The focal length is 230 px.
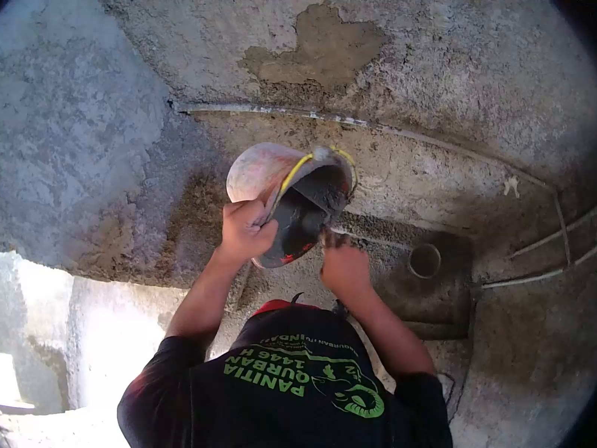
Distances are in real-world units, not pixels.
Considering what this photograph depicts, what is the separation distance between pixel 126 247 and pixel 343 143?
0.973 meters

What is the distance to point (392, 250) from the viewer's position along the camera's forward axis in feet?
4.936

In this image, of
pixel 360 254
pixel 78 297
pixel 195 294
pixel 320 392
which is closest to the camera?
pixel 320 392

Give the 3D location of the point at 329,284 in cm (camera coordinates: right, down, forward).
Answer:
(6.1, 11.7, 43.2)

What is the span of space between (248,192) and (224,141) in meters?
0.820

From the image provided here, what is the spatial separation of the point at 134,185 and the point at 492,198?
1.639 m

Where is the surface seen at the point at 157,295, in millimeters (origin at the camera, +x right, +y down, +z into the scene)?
(-1156, 589, 1575)

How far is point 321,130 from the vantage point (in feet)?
2.928

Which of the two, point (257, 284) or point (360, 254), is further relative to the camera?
point (257, 284)

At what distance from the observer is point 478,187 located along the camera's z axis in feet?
2.705

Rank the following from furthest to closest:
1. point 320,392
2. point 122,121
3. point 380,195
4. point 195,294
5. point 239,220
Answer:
point 380,195 > point 122,121 > point 195,294 > point 239,220 > point 320,392

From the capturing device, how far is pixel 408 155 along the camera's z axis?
0.862 m

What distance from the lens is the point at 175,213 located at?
0.979 m

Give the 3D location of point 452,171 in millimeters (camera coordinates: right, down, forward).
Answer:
(678, -229, 820)

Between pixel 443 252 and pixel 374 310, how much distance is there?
1.307 m

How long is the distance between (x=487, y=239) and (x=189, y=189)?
192.5 centimetres

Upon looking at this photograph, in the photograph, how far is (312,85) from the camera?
651 millimetres

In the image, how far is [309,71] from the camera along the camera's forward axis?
0.586 metres

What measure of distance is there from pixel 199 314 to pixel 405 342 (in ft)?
1.279

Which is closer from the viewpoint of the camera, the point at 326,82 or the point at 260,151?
the point at 260,151

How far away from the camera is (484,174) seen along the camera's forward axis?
731mm

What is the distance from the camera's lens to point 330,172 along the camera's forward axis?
53.2cm

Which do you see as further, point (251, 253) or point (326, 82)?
point (326, 82)
